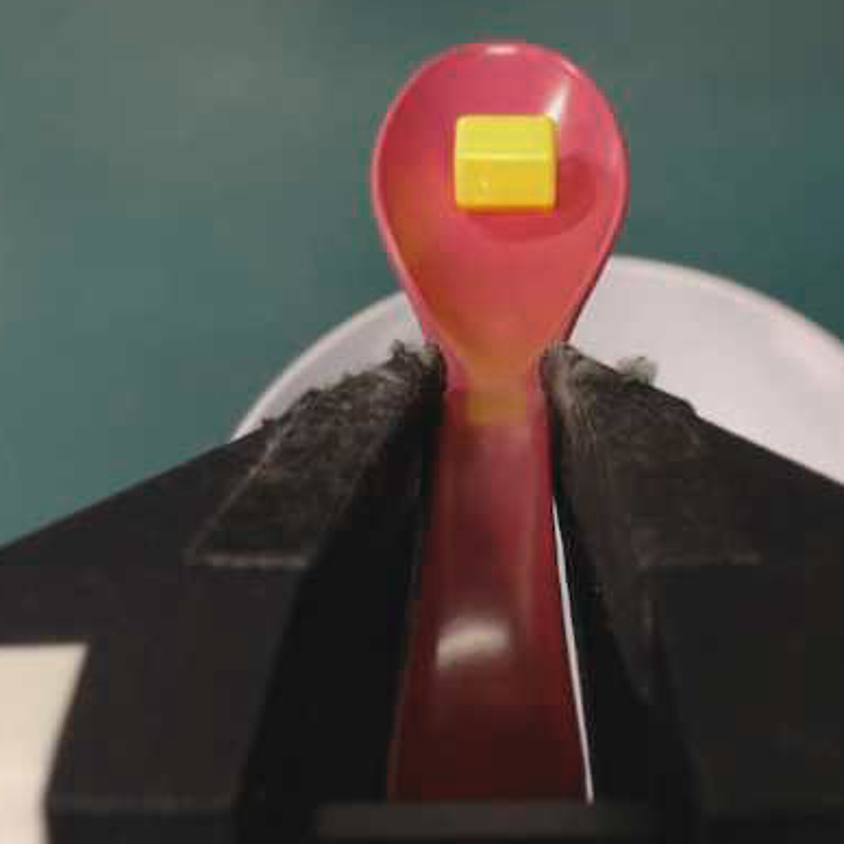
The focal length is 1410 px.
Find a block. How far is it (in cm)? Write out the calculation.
Position in the image: (505, 153)
Edges: (455, 163), (555, 163)
Span in the image = 555 − 455 = 100 px
True span ≈ 1.4 cm
Distance = focal length × true span ÷ span in the image = 1410 × 1.4 ÷ 100 = 19.7 cm
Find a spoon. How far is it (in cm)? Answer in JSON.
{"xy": [494, 283], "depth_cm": 18.1}
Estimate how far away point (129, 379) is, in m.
0.394
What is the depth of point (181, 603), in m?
0.084
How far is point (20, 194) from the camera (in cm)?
44.2
